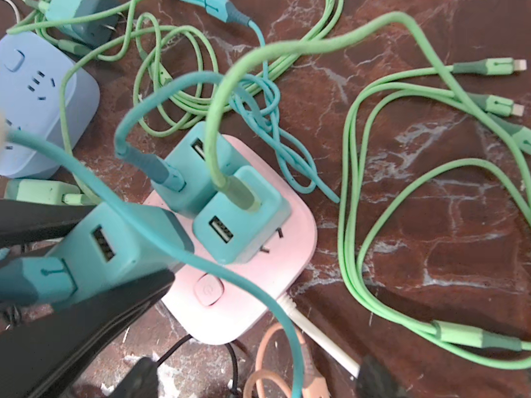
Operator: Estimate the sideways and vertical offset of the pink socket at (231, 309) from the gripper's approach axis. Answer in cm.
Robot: left by 1.0, then down by 5.7
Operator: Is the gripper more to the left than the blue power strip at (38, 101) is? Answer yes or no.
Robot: no
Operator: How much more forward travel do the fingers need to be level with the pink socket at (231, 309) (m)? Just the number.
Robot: 0.076
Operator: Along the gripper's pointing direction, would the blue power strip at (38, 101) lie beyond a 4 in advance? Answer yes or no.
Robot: yes
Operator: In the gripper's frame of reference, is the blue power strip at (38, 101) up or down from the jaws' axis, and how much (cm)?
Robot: up by 2.6
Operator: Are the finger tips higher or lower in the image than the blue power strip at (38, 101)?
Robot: lower
